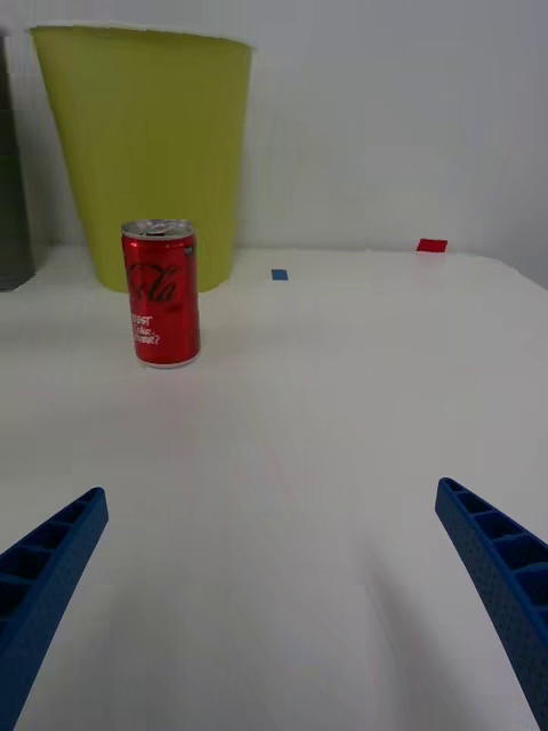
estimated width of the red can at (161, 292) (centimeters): 4.9
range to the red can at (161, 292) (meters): 0.318
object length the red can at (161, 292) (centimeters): 10.9
